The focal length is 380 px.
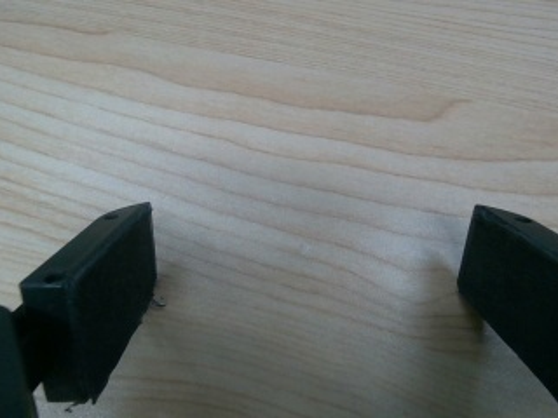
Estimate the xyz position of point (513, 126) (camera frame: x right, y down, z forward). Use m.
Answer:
(0.077, -0.027, 0.126)

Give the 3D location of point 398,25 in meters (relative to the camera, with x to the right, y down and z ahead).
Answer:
(0.047, -0.072, 0.150)

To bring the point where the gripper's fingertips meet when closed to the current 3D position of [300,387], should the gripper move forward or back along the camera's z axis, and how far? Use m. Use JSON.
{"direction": "back", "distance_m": 0.023}

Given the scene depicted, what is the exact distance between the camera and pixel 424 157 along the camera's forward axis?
0.120 metres

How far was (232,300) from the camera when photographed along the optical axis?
0.099m

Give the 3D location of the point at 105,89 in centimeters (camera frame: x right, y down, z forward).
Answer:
(-6.2, -4.3, 13.3)

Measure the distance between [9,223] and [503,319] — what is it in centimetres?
12.9

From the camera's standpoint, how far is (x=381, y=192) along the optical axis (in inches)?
4.49

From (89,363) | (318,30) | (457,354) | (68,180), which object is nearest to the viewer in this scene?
(89,363)

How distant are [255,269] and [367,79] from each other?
0.263 ft

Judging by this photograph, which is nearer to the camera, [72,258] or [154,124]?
[72,258]

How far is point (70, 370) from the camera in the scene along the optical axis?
0.199ft

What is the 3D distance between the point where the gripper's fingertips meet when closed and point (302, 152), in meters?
0.026

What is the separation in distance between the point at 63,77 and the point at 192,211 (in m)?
0.077

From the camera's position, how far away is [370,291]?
10.0cm

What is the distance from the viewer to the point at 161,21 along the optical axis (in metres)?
0.150

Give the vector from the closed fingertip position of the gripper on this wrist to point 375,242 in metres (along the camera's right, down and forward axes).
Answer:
(0.021, 0.003, -0.006)

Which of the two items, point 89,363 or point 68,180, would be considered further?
point 68,180

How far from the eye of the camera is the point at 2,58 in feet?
0.461

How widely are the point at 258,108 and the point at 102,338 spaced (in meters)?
0.089

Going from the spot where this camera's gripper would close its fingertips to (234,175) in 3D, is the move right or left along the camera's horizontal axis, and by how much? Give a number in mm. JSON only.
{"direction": "left", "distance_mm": 20}

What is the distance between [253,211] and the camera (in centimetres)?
11.1

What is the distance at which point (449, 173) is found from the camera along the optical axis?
0.385 feet

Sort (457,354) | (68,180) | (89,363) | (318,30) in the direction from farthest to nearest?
(318,30)
(68,180)
(457,354)
(89,363)

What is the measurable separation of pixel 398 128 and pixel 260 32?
2.62 inches

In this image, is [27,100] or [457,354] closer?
[457,354]

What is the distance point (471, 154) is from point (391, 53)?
0.050m
